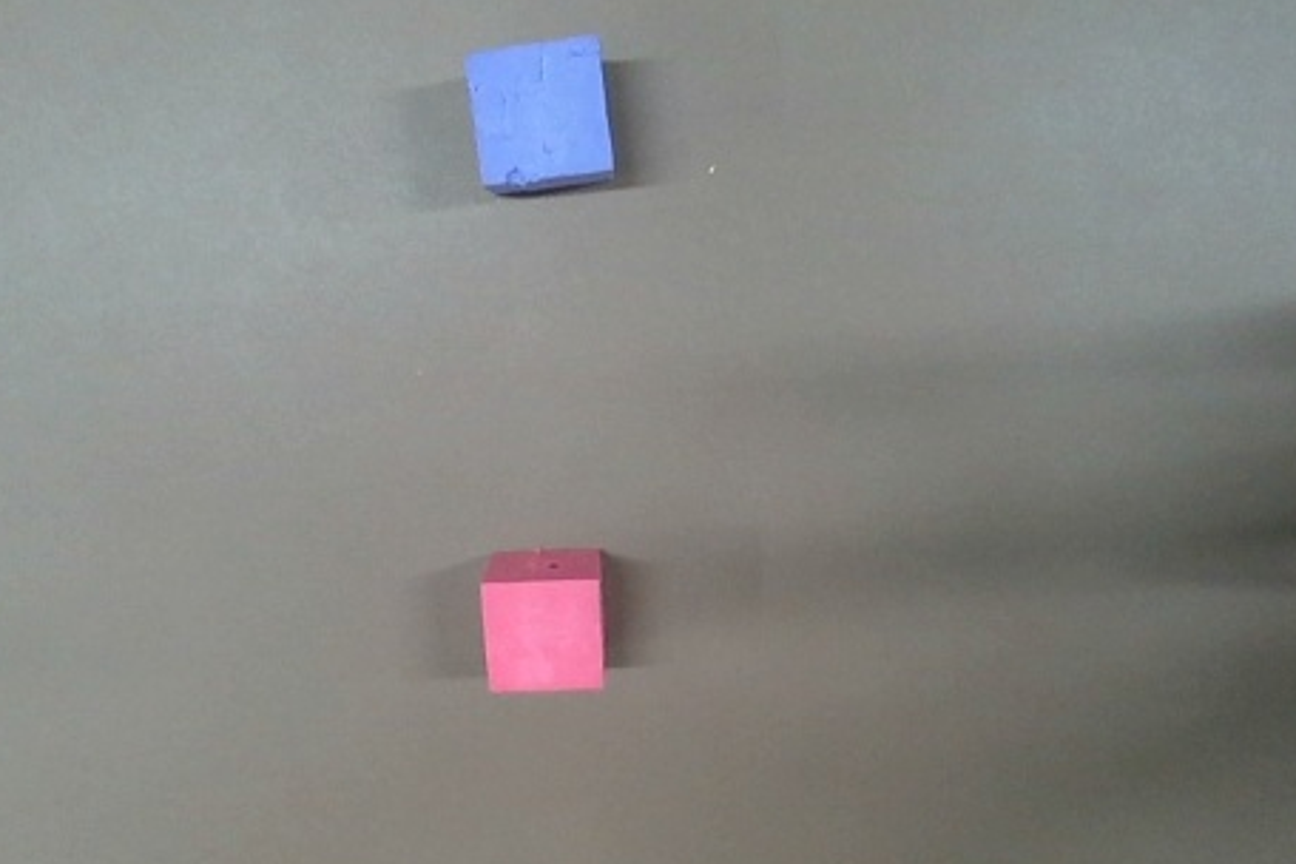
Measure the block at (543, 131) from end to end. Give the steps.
Physical size: about 6.4 cm
Endpoints: (531, 43), (551, 189)
Size in pixels = sqrt((551 - 531)^2 + (189 - 43)^2) = 147 px
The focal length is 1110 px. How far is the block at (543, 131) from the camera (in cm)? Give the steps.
Distance from the camera = focal length * physical size / size in pixels = 1110 * 6.4 / 147 = 48.3 cm
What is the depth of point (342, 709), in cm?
64.0
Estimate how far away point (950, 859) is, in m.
0.65
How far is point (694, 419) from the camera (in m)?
0.59
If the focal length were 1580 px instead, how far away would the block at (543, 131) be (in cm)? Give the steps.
Distance from the camera = focal length * physical size / size in pixels = 1580 * 6.4 / 147 = 68.8 cm
